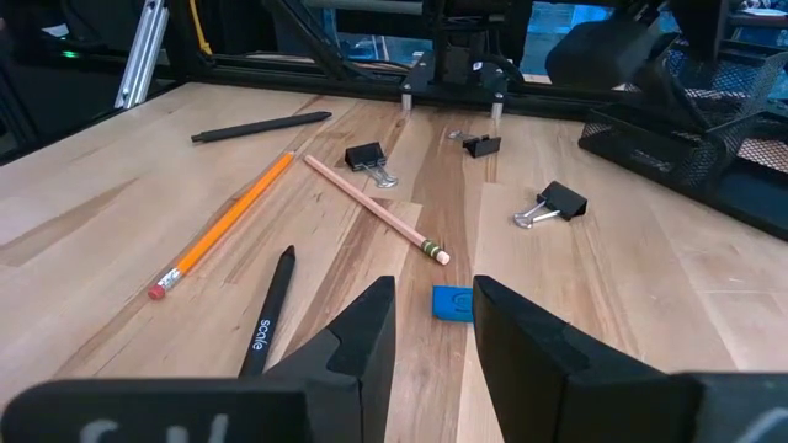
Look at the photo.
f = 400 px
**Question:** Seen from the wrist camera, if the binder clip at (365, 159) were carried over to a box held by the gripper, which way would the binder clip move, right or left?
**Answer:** right

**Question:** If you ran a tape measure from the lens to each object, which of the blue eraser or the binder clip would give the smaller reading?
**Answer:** the blue eraser

